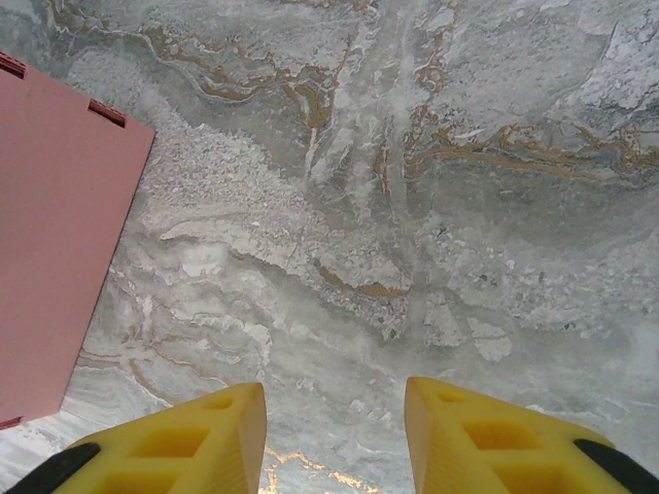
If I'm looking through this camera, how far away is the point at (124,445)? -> Estimated at 6.5 centimetres.
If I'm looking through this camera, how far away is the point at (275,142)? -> Estimated at 17.8 centimetres.
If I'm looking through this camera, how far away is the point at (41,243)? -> Estimated at 16.6 centimetres.
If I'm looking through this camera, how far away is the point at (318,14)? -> Estimated at 17.9 centimetres.
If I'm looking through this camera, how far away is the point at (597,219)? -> Estimated at 13.4 centimetres.
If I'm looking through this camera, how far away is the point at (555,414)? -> Estimated at 13.1 centimetres.
